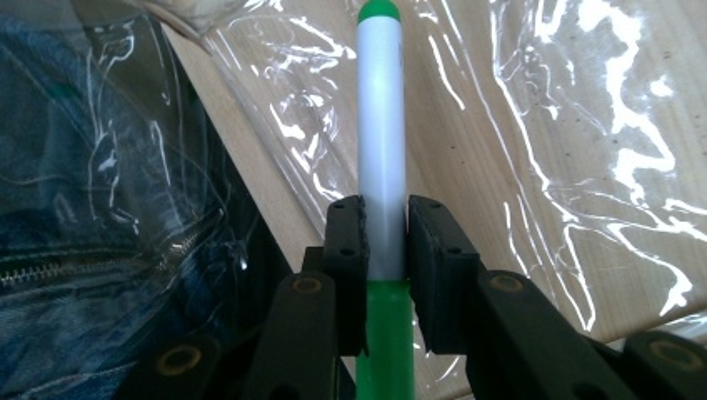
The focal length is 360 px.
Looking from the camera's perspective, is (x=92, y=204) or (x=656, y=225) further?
(x=92, y=204)

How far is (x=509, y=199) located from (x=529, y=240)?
0.024 meters

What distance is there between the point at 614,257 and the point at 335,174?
0.139 m

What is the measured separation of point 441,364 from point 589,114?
0.477ft

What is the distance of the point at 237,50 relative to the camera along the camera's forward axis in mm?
168

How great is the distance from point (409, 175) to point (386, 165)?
0.073 meters

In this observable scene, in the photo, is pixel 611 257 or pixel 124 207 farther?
pixel 124 207

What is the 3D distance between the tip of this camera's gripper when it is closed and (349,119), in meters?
0.073

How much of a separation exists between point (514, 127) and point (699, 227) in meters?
0.096

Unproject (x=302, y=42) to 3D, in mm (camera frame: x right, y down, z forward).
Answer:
(-23, -72, 164)

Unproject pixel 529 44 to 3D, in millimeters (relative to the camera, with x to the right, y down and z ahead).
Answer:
(75, -66, 153)

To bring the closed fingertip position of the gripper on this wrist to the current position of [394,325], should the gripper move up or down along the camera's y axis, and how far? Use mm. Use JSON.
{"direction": "down", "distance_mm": 25}

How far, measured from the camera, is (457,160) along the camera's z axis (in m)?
0.169

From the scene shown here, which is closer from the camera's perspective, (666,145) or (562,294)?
(666,145)

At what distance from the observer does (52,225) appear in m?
0.169

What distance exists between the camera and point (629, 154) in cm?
15.9

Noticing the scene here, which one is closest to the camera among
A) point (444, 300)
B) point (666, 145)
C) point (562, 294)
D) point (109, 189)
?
point (444, 300)

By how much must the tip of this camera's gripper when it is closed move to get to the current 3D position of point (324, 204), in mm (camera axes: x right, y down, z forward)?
(-23, -4, 68)

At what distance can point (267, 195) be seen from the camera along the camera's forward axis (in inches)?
7.26

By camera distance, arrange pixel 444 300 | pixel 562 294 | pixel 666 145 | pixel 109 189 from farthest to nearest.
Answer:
pixel 109 189
pixel 562 294
pixel 666 145
pixel 444 300

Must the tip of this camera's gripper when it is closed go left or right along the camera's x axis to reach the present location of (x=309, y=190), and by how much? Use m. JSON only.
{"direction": "left", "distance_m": 0.030}

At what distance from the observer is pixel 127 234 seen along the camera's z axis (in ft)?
0.654

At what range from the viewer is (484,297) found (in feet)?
0.218

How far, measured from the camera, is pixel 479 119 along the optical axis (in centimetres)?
16.3

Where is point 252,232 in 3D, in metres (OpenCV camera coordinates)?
(-0.055, 0.018, 0.201)

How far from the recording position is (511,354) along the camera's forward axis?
5.4cm

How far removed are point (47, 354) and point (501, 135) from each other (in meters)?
0.223
